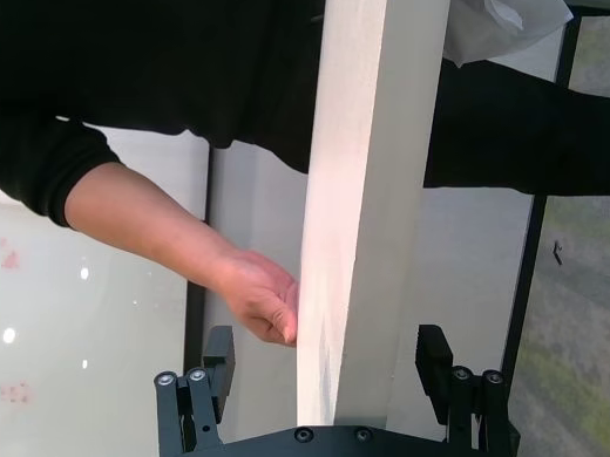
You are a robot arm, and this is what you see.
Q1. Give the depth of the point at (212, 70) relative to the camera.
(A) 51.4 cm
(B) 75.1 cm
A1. A

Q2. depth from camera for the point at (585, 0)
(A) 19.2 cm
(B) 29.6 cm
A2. B

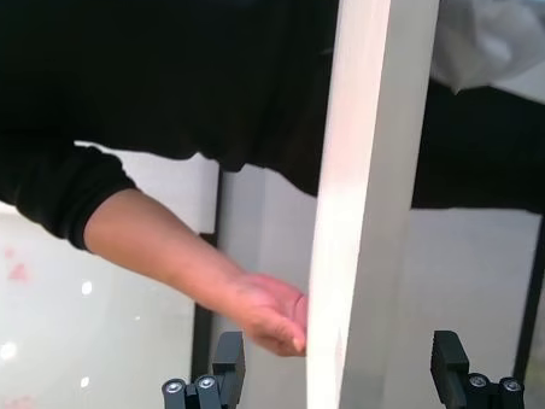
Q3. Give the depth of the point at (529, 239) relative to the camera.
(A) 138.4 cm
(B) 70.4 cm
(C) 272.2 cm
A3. A

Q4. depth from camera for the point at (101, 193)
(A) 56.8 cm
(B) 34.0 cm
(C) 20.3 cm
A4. A

